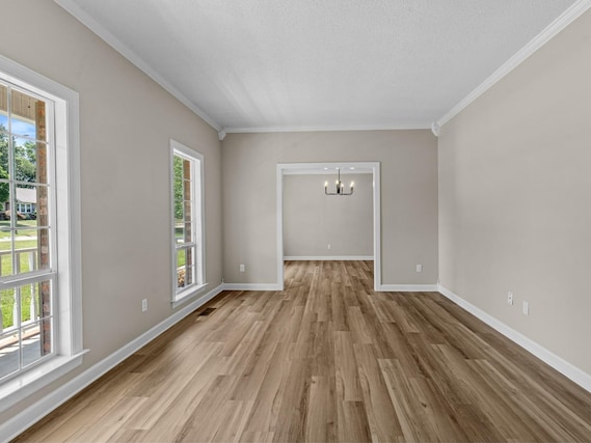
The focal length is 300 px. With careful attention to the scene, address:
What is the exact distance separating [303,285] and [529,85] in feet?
14.3

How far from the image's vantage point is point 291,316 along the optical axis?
12.6ft

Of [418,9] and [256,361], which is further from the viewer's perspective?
[256,361]

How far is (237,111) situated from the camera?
175 inches

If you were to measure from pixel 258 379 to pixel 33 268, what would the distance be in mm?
1749

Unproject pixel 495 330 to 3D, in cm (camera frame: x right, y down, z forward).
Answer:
(218, 119, 321)

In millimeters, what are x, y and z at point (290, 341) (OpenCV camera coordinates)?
(-45, 1209, 3053)

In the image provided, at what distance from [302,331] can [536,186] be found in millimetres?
2660

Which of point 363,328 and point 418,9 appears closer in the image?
point 418,9

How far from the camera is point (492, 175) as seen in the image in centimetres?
330

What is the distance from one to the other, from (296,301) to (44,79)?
3710 millimetres

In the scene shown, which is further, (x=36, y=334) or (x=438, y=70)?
(x=438, y=70)

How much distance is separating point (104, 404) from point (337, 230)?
7.54 meters

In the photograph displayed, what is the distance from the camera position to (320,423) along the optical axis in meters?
1.81

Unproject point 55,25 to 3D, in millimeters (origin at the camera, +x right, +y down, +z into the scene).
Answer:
(-1592, -1307, 2102)

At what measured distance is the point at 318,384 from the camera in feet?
7.35

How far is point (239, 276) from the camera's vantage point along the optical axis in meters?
5.33

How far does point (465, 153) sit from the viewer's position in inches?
156

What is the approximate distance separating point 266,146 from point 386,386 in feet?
13.4

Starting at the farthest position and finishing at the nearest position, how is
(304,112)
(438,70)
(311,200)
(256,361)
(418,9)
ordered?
(311,200) > (304,112) > (438,70) > (256,361) > (418,9)

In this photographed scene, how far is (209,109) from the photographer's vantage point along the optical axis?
437 centimetres

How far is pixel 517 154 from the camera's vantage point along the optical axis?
113 inches

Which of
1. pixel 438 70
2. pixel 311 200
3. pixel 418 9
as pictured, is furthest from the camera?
pixel 311 200
